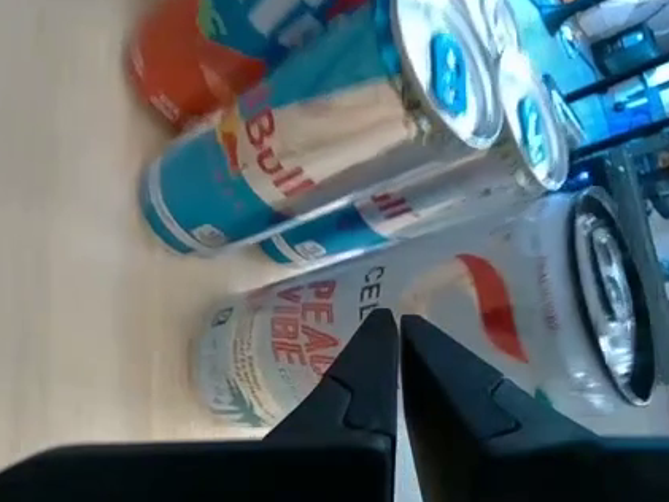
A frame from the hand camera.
1. How much distance separates the camera from the surface at <442, 146>?
144 millimeters
2. Give me the range from the camera to the surface at <452, 463>.
69 millimeters
3. Checking: how far is the surface at <45, 132> from my camera right now?
192 millimeters
